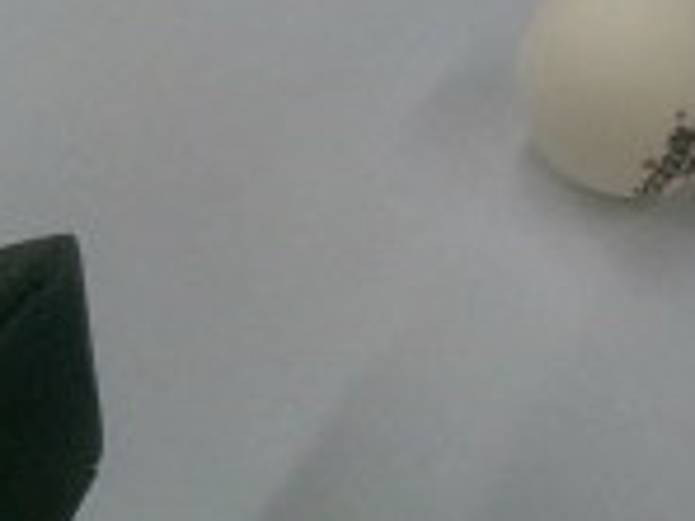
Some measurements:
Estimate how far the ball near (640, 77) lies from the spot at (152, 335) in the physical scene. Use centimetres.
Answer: It comes to 8.2 centimeters.
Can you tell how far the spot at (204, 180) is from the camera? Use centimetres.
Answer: The camera is 17.5 centimeters from the spot at (204, 180).
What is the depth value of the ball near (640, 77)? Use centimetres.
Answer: I'd say 14.6 centimeters.
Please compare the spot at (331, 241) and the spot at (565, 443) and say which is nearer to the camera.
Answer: Pretty sure it's the spot at (565, 443).
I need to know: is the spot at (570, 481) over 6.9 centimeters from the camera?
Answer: Yes
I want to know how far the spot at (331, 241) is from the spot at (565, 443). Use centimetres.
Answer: Estimated: 5.0 centimeters.
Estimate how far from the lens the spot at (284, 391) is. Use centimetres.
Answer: I'd say 14.9 centimeters.
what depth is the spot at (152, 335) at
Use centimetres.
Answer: The spot at (152, 335) sits about 15.5 centimeters away.
